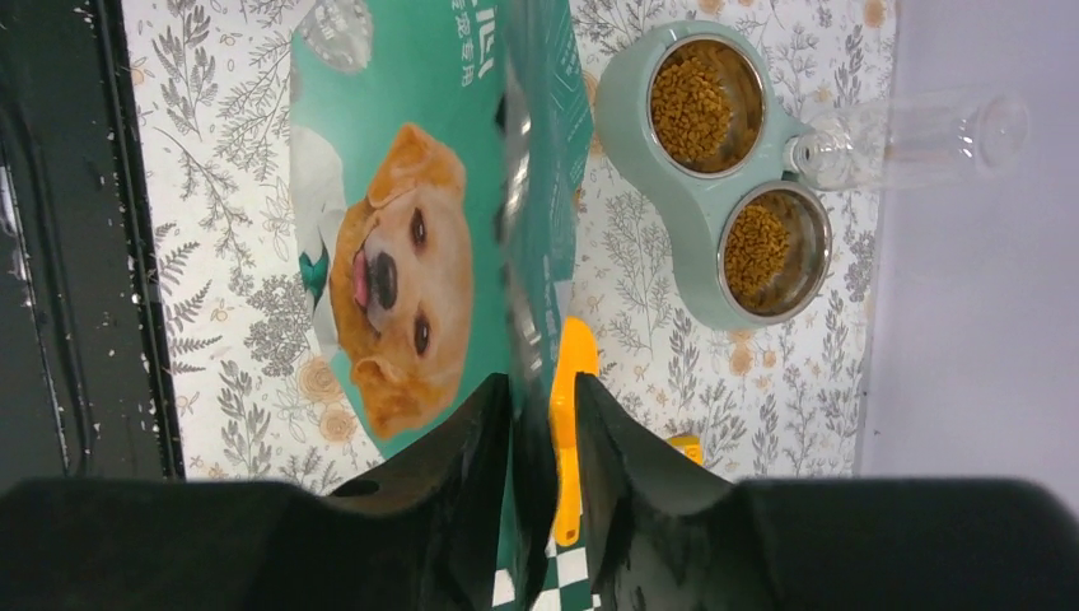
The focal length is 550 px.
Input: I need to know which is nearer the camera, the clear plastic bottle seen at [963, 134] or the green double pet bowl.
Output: clear plastic bottle
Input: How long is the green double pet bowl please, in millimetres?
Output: 295
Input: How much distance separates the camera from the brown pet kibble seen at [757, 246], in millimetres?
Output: 539
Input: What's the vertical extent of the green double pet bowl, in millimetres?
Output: 54
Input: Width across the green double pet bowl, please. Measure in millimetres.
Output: 152
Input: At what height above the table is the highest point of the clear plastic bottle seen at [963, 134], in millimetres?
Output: 223
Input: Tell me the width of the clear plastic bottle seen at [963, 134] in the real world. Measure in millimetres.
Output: 66
